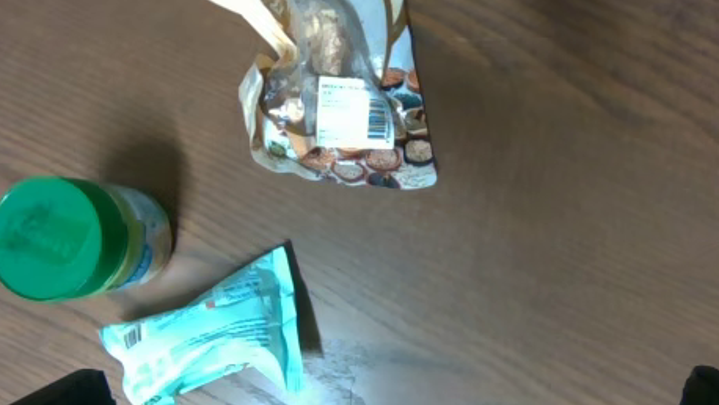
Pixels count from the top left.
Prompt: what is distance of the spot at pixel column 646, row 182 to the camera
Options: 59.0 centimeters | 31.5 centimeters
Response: 31.5 centimeters

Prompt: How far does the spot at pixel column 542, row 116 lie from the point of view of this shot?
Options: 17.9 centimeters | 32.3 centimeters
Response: 32.3 centimeters

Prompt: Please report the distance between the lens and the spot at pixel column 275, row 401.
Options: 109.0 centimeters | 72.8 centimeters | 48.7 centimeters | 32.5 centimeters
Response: 32.5 centimeters

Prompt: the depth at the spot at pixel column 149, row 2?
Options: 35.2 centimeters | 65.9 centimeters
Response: 35.2 centimeters

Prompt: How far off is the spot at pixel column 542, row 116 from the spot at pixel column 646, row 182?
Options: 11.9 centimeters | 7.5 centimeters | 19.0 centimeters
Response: 7.5 centimeters

